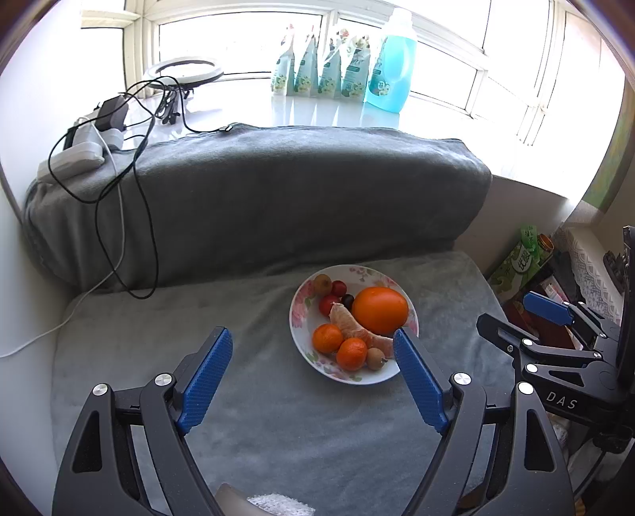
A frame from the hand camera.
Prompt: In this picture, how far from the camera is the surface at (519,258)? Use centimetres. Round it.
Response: ~57 cm.

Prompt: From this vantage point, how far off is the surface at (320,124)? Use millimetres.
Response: ~395 mm.

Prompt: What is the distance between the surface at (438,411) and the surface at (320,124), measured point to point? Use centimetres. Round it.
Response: ~45 cm.

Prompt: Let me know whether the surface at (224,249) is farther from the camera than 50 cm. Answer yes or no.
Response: No.

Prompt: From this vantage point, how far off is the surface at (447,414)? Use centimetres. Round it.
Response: ~6 cm.

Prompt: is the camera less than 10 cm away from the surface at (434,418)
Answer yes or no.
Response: Yes.

